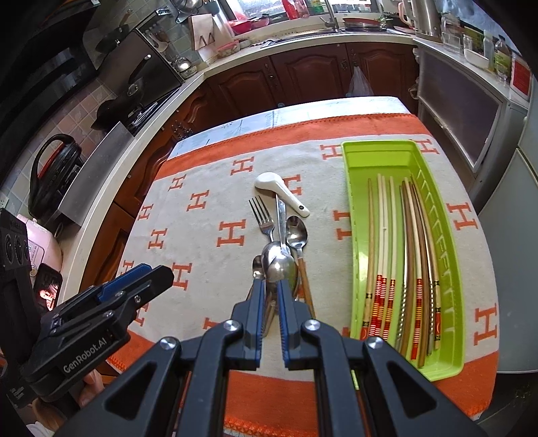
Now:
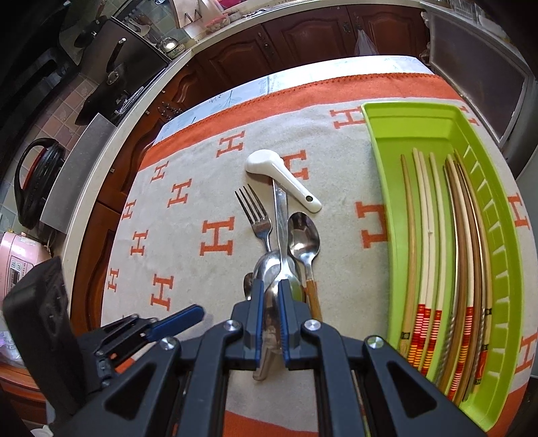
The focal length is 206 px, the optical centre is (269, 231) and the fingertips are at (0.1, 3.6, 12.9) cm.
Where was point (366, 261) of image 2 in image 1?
[339, 248]
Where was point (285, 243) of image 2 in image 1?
[283, 236]
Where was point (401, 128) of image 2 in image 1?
[370, 159]
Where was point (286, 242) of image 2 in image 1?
[284, 235]
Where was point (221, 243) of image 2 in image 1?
[234, 237]
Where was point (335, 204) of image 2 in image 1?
[319, 211]
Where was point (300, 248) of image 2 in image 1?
[294, 238]
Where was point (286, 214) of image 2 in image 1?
[285, 217]
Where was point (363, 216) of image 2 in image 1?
[338, 219]
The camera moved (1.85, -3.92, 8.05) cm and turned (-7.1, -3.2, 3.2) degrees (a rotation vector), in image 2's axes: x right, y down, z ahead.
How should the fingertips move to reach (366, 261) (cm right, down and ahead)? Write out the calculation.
Same point in image 1: (339, 248)
Lens distortion: small
With the camera's turn undone = (339, 248) rotated by (7.1, 3.2, -3.2) degrees = (352, 218)
Shift in y = 218 - 261 = -43 px
Pixels from centre = 218 - 231 = -13 px
Depth = (focal length * move down - pixels from centre * move ahead) / shift = (206 * (-3.92) - (-13) * 8.05) / (-43) = (-807.52 - (-104.65)) / (-43) = -702.87 / (-43) = 16.3 cm
Right of the camera: about 8.4 cm
Down from the camera: about 2.6 cm
From the fingertips = (right, down, depth) - fingertips = (8.4, 2.6, 16.3) - (0.1, 3.6, 12.9) = (8.3, -1.0, 3.4) cm
Is that point where the fingertips would close? no
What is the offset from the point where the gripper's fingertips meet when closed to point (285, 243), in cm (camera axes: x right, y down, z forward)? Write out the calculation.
Same point in image 1: (283, 236)
Lens distortion: small
With the camera's turn undone = (283, 236) rotated by (7.1, 3.2, -3.2) degrees = (294, 209)
Shift in y = 209 - 243 = -34 px
Pixels from centre = 209 - 231 = -22 px
Depth = (focal length * move down - pixels from centre * move ahead) / shift = (206 * (-3.92) - (-22) * 8.05) / (-34) = (-807.52 - (-177.1)) / (-34) = -630.42 / (-34) = 18.5 cm
Right of the camera = (x - centre x) * depth / focal length = (285 - 269) * 18.5 / 206 = 1.4 cm
Down from the camera = (y - centre y) * depth / focal length = (243 - 231) * 18.5 / 206 = 1.1 cm
From the fingertips = (right, down, depth) - fingertips = (1.4, 1.1, 18.5) - (0.1, 3.6, 12.9) = (1.3, -2.5, 5.6) cm
Is that point where the fingertips would close? no
